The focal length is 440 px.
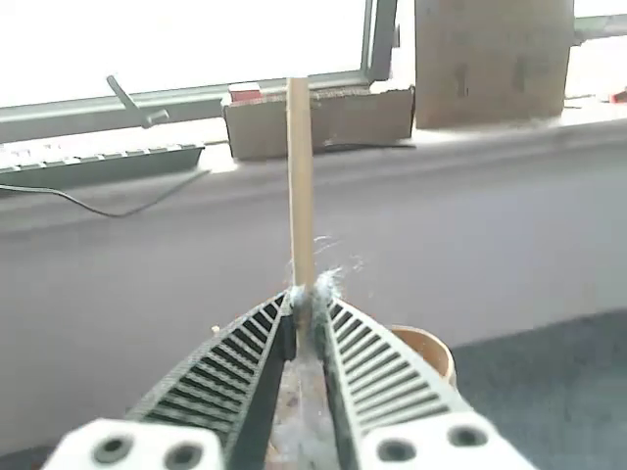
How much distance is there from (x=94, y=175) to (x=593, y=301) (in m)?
0.658

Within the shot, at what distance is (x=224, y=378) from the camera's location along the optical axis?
0.321ft

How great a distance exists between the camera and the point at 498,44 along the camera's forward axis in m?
0.554

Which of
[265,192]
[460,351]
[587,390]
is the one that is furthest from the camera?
[460,351]

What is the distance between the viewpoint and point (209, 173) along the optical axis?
1.462ft

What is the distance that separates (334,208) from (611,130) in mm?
369

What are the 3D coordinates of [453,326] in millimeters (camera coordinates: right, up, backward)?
(184, -122, -581)

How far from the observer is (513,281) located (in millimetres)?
582

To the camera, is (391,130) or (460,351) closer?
(391,130)

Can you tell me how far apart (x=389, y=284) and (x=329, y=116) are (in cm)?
21.2

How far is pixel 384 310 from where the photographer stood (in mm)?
549

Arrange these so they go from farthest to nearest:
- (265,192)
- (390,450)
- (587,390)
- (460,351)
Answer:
(460,351) → (587,390) → (265,192) → (390,450)

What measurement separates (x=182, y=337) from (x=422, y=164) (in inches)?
13.02

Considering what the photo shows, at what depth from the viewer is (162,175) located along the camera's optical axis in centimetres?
44.6

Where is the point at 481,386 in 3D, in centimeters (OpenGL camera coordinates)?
(20.3, -18.4, -53.5)

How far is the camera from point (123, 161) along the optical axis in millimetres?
441

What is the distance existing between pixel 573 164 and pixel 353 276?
30.8 centimetres

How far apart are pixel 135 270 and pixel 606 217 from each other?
589 millimetres

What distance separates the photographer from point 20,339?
450 millimetres

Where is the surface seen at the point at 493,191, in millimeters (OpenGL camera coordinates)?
(217, 51, -535)

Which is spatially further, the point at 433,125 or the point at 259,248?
the point at 433,125

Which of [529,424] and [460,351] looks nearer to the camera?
[529,424]

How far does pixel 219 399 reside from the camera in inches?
3.65
